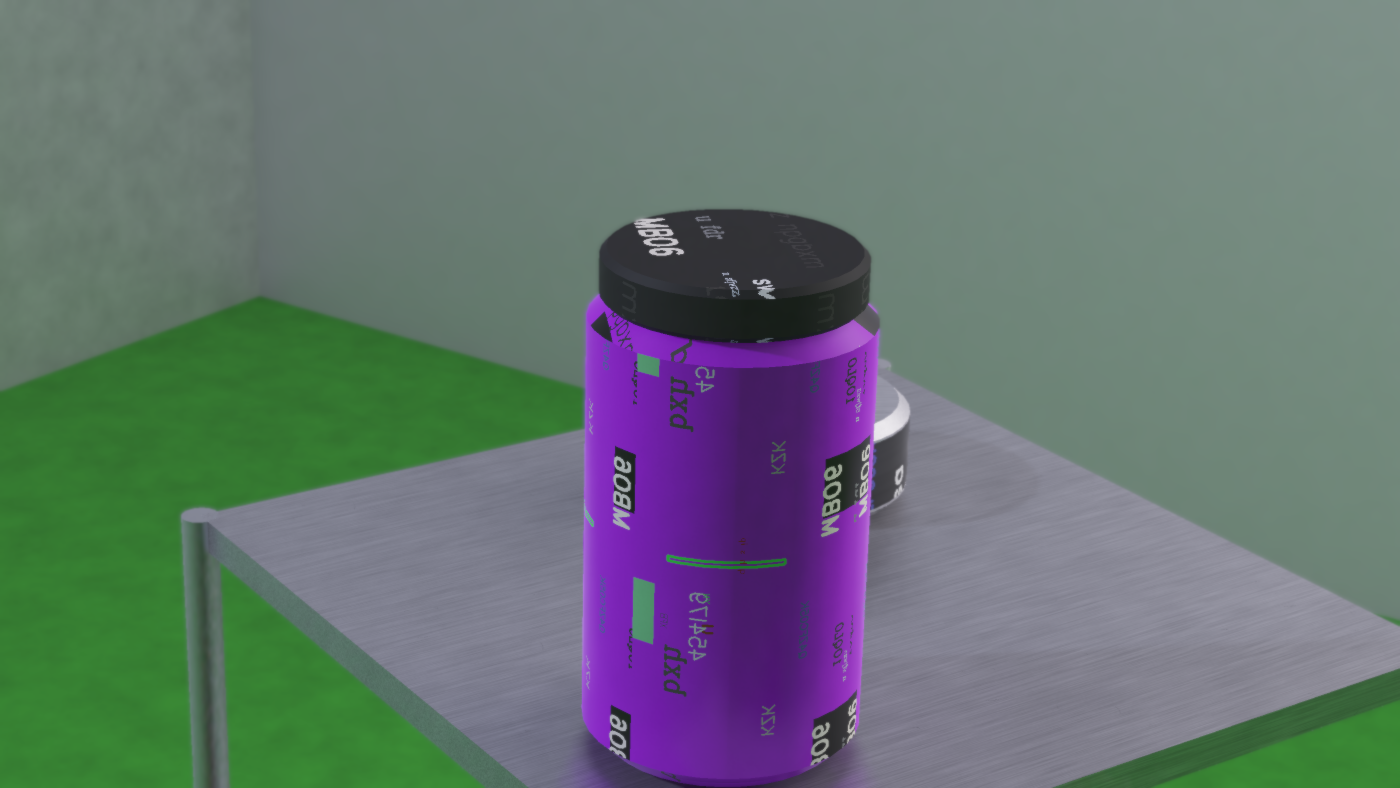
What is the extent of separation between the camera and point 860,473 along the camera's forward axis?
75.7cm

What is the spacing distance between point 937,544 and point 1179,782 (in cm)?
239.8

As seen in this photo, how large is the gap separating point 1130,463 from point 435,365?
1.227 meters

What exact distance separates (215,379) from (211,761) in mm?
3482

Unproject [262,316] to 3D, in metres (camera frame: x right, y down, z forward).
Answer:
(-0.751, -0.133, 4.678)

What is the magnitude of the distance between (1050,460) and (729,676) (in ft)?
0.934

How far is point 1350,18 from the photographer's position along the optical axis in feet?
11.391

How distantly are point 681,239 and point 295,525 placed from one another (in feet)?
0.783

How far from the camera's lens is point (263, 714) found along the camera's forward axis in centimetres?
334.5

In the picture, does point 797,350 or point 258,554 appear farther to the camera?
point 258,554

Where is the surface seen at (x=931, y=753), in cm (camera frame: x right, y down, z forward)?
(6.8, 10.5, 79.7)

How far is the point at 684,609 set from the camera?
2.461 feet

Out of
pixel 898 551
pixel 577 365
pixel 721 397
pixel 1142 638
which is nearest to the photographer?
pixel 721 397

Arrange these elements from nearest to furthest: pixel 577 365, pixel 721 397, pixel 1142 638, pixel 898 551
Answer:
pixel 721 397, pixel 1142 638, pixel 898 551, pixel 577 365

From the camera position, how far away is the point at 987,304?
3911 mm

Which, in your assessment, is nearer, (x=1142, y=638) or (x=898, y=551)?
(x=1142, y=638)

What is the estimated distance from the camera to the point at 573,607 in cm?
88.2

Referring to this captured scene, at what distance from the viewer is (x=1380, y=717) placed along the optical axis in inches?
134.39

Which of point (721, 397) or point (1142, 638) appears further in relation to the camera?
point (1142, 638)

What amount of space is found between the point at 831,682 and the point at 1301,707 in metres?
0.160

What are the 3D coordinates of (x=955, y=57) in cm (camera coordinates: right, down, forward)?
(35.8, -47.2, 382.4)

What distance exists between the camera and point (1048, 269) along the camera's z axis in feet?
12.585

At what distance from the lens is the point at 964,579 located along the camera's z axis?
909mm
